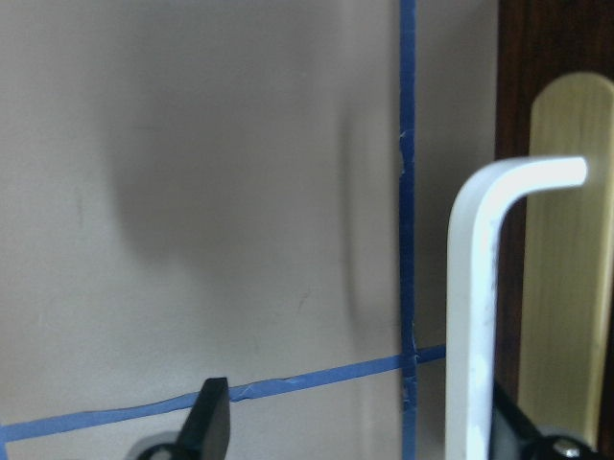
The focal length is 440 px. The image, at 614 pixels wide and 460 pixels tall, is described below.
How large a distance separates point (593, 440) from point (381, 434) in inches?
6.81

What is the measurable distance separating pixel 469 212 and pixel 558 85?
6.0cm

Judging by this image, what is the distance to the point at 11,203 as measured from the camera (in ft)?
0.709

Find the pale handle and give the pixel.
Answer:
(472, 317)

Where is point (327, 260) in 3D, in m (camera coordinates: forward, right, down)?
(0.268, 0.011, 0.017)

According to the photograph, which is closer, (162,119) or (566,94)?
(566,94)

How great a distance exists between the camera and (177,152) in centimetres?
23.3

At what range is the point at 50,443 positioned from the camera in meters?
0.243

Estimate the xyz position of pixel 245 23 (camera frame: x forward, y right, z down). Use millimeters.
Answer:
(230, -33, -108)

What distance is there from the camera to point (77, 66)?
8.39 inches

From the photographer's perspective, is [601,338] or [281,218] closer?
[601,338]

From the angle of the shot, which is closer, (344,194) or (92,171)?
(92,171)

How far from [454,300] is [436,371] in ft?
0.583

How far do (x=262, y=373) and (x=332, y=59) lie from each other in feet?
0.614

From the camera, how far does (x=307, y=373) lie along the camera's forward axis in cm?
27.8

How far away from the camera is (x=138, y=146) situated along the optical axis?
0.227 metres

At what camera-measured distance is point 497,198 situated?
14.2 cm

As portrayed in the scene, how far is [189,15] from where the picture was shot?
0.222 metres
